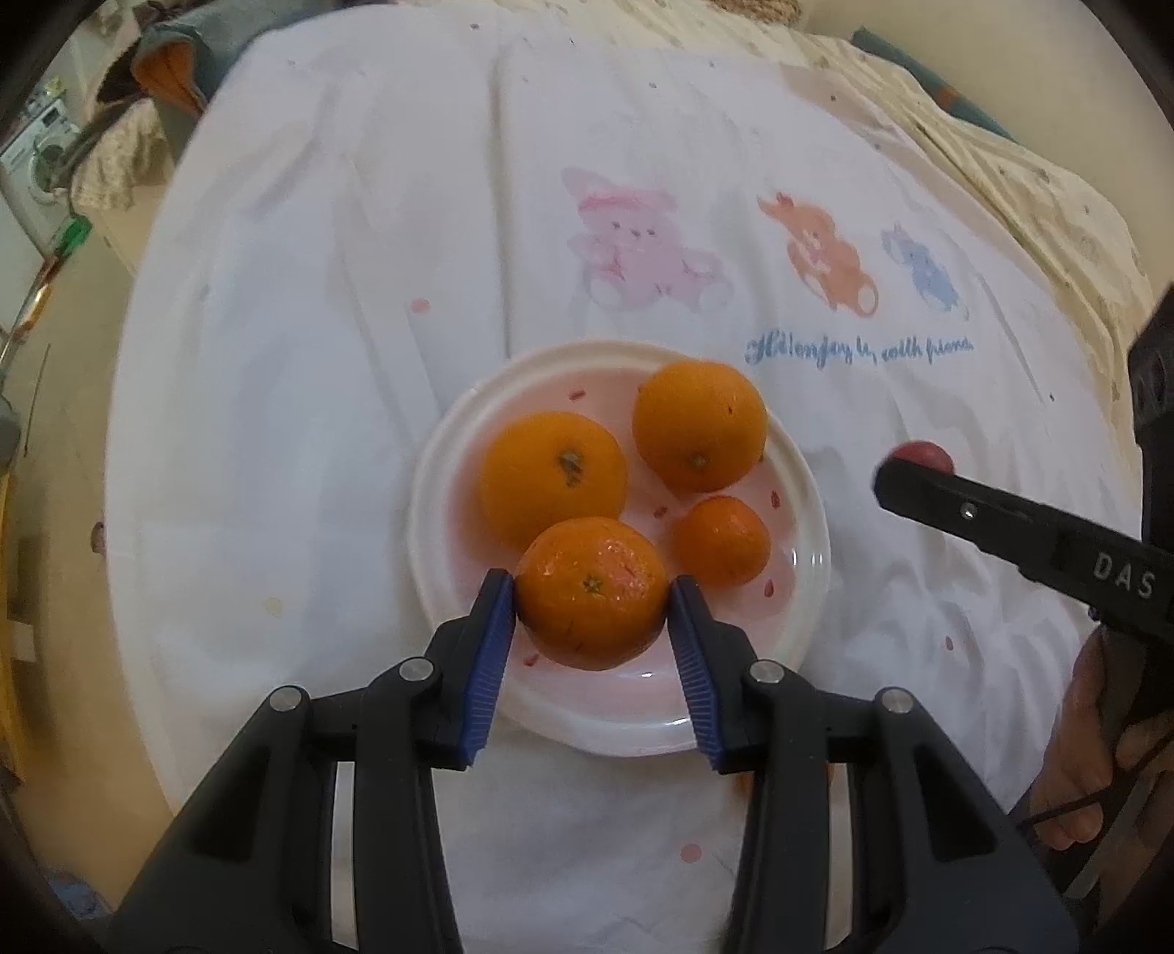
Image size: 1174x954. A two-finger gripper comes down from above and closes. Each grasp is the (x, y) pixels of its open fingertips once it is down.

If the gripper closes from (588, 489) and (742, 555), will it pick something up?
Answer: No

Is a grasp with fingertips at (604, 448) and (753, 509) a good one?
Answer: No

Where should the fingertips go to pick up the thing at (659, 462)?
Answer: [[632, 379], [759, 486]]

